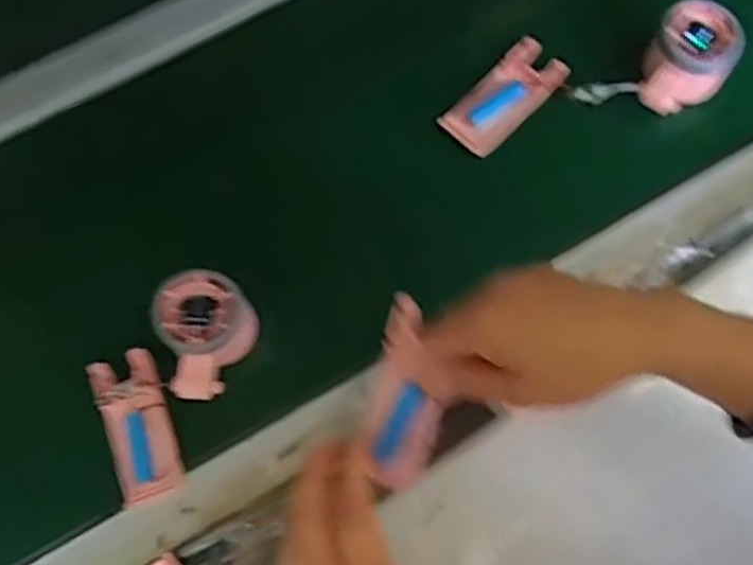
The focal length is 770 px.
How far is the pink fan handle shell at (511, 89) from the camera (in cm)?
60.3
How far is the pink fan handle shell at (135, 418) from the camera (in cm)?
53.2
